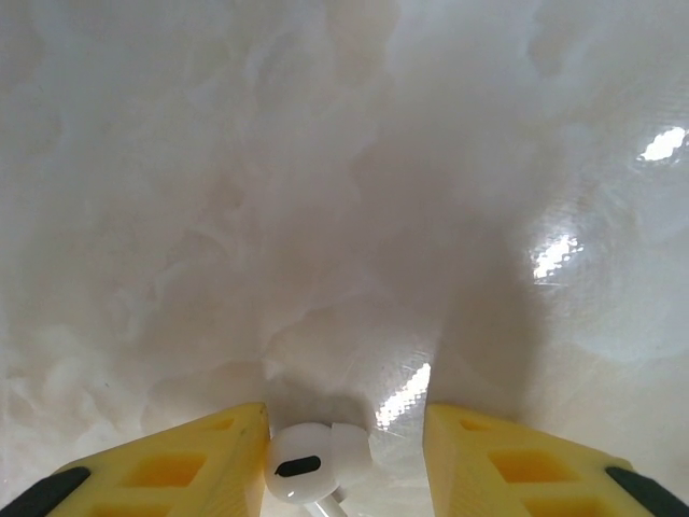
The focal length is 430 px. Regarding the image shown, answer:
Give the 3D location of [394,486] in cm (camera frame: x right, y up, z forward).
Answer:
(1.2, -5.3, 9.9)

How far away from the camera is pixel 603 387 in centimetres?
8.3

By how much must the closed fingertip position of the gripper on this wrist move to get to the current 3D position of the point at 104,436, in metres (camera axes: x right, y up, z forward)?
(-0.060, -0.008, 0.010)

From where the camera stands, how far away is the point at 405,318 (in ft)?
0.27

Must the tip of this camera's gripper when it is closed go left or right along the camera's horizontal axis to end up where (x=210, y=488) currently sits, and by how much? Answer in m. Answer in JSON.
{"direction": "left", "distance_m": 0.020}

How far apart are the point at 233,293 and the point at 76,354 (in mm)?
42

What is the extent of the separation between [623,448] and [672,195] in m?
0.05

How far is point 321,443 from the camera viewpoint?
88mm

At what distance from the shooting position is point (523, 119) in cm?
6.6

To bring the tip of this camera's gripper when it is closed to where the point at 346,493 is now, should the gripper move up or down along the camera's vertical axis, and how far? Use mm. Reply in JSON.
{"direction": "down", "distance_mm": 21}

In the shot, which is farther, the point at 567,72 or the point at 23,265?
the point at 23,265

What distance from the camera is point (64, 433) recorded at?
0.343 feet

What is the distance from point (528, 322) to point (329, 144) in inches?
1.93

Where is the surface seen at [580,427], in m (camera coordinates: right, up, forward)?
(0.049, -0.034, 0.087)

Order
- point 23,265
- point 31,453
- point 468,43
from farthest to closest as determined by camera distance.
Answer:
point 31,453
point 23,265
point 468,43

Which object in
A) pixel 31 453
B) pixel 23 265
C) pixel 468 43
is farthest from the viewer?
pixel 31 453

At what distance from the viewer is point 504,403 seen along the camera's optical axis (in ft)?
0.29

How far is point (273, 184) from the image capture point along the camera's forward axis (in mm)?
75

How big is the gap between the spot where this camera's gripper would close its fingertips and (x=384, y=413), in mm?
9

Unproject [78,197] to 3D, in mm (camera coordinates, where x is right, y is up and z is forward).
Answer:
(-51, 12, 80)

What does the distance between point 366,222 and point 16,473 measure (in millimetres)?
117

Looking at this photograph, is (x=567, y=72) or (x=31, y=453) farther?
(x=31, y=453)

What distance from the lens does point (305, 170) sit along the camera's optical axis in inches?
2.88

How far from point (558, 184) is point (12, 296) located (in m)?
0.11

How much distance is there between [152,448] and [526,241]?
7.3cm

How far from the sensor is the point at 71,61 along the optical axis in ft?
0.23
